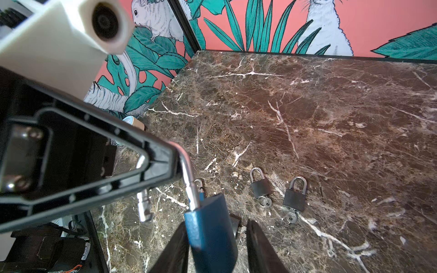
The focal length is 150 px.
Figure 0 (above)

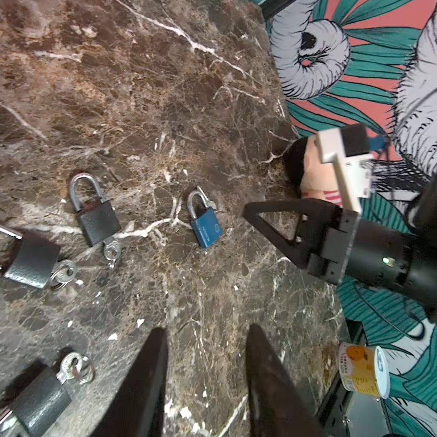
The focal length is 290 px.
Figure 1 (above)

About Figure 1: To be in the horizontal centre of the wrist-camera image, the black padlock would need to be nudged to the right.
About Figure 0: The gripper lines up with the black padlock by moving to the right.
